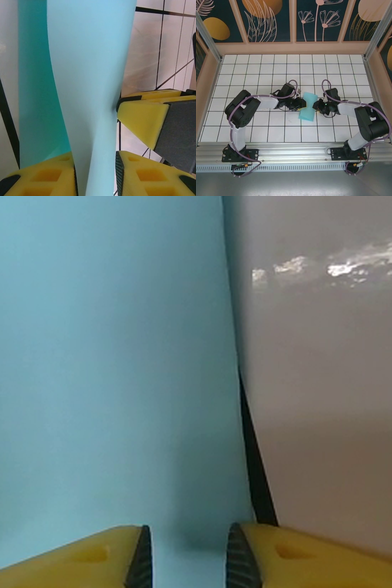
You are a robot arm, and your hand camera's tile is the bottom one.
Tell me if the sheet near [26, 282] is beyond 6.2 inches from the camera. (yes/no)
No
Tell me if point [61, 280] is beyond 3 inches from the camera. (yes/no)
Yes
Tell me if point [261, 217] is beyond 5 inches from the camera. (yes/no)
No
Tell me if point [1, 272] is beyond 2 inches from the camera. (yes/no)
Yes
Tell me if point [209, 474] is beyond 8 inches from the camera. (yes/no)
No
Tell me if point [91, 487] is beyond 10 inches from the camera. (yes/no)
No
